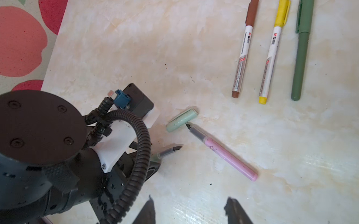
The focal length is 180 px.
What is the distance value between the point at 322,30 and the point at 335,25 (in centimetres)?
1.2

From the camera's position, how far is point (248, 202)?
230 millimetres

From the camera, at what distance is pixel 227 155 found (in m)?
0.244

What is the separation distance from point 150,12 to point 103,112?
0.270 metres

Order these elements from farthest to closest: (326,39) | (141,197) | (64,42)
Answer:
(64,42) > (141,197) > (326,39)

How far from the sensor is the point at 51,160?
0.123 metres

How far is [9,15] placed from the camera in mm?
536

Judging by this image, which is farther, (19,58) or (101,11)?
(19,58)

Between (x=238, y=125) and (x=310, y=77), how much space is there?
10.4cm

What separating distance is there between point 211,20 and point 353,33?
18.9cm

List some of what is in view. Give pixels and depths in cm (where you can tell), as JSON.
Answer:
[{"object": "ribbed black conduit", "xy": [142, 147]}, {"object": "blue connector", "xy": [121, 97], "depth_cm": 21.3}]

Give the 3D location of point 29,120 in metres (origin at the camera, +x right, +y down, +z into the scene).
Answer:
(-0.102, 0.005, 0.131)

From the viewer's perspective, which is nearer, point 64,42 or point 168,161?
point 168,161

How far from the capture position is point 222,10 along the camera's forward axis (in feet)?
0.957

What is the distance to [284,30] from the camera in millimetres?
236

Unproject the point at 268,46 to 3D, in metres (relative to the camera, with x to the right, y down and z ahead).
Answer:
(0.126, -0.087, 0.245)

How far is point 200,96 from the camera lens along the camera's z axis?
28.9 centimetres

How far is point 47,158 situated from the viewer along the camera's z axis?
123 mm
